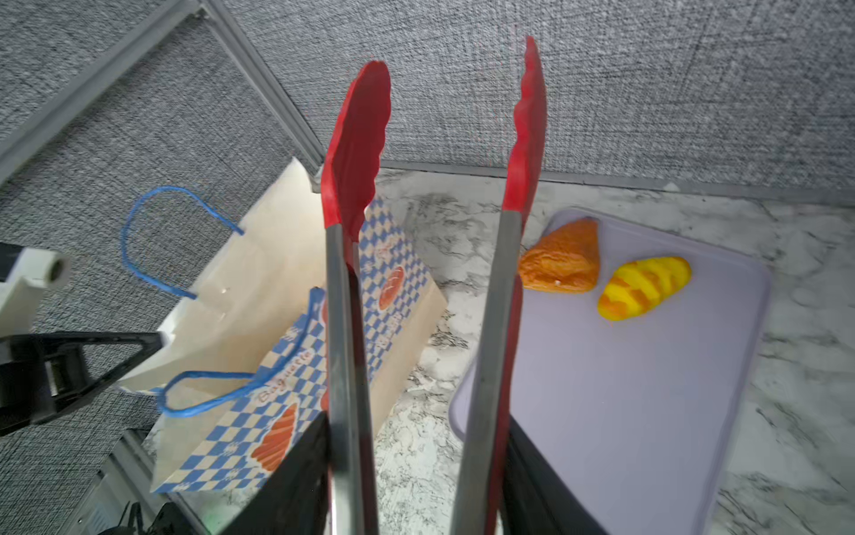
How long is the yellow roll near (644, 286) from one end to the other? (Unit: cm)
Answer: 11.7cm
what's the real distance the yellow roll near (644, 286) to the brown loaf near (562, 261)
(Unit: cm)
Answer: 9.9cm
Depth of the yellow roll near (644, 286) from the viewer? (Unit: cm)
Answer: 38.0cm
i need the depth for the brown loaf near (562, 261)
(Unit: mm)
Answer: 429mm
